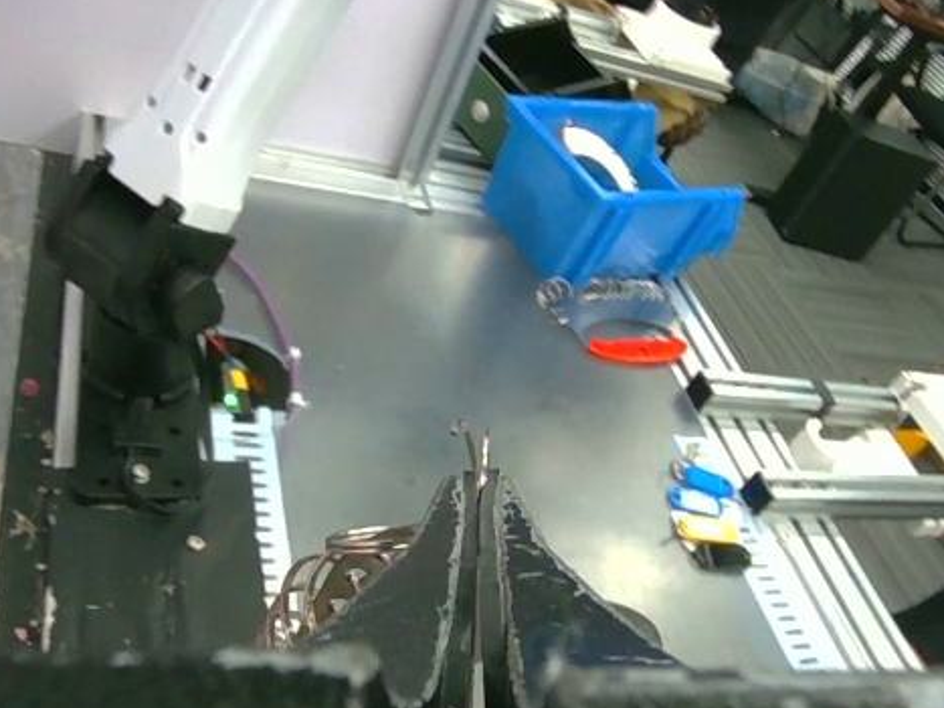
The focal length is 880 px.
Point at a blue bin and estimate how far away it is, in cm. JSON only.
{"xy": [593, 231], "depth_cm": 77.4}
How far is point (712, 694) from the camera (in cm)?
3.2
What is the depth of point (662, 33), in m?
1.33
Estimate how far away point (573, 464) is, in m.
0.66
